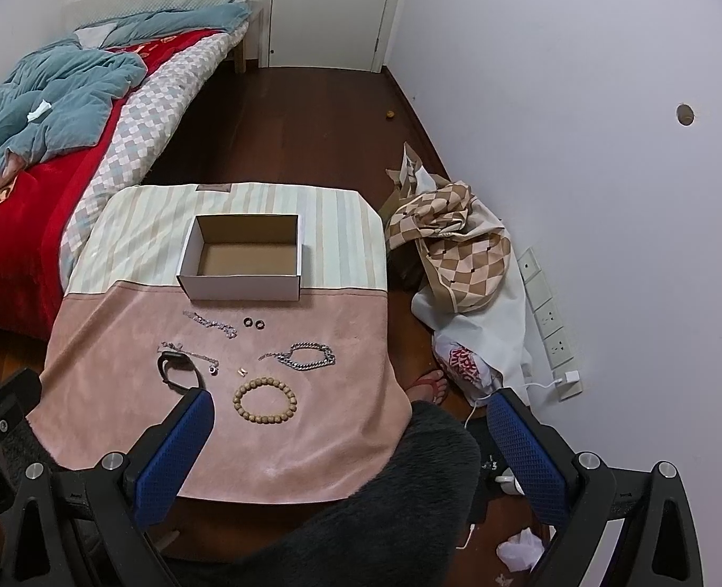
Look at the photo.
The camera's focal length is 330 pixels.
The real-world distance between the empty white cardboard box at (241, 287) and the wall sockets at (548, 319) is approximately 77.3 centimeters.
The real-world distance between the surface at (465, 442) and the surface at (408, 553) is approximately 15.9 centimeters.
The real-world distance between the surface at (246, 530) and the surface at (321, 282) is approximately 66.0 centimeters.
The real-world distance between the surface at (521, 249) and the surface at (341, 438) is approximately 79.7 centimeters.
